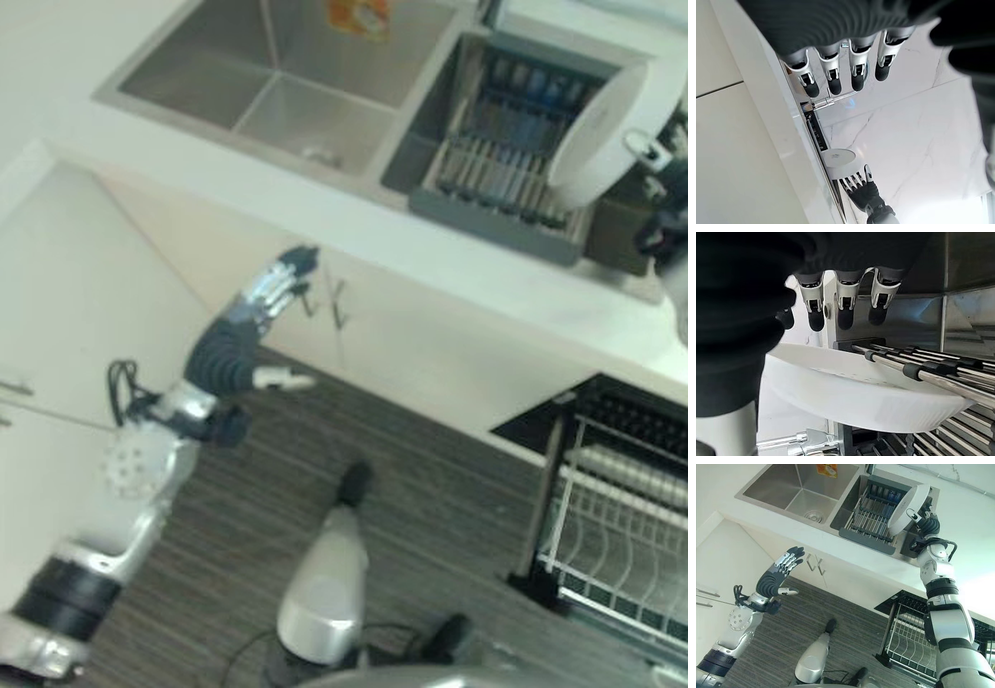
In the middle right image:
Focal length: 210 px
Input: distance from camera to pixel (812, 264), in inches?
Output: 3
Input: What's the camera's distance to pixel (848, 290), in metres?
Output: 0.17
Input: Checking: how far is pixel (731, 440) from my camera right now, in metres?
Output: 0.06
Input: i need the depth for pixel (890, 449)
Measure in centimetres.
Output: 36
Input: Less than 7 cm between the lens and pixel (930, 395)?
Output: No.
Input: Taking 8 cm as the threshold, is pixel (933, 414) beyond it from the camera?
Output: Yes.
